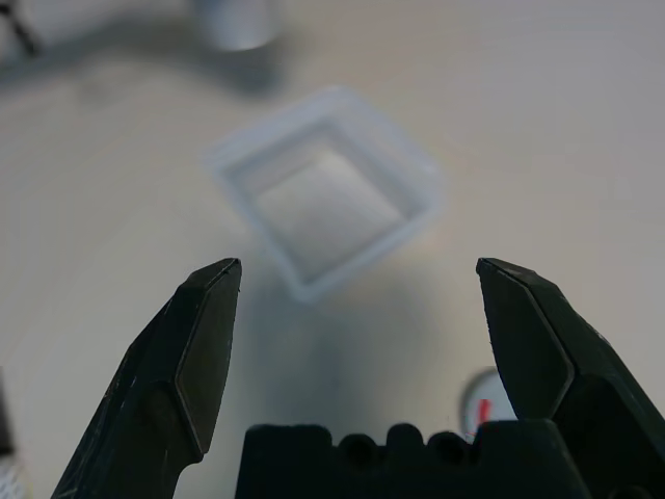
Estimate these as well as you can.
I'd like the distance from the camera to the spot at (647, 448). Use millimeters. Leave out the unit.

64

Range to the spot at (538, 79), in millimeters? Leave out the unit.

329

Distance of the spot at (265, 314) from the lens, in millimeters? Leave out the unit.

222

